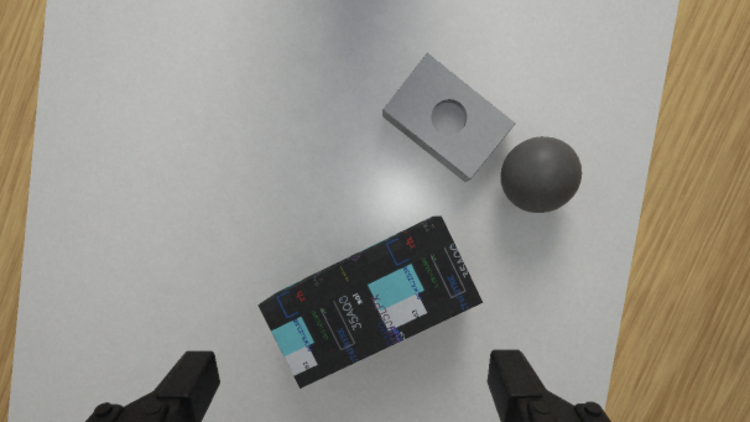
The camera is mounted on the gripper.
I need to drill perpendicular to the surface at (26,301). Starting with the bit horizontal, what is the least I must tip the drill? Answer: About 90°
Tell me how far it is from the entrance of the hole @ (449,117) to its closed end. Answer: About 6 millimeters
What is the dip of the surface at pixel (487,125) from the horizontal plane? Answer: About 0°
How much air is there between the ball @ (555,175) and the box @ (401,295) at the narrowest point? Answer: About 38 millimeters
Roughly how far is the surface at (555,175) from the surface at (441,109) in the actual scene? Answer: About 71 millimeters
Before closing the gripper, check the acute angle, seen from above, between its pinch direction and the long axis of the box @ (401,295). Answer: About 26°
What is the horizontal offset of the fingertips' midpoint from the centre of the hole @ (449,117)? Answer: About 118 millimeters
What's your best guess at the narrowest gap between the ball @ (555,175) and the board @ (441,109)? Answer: About 7 millimeters
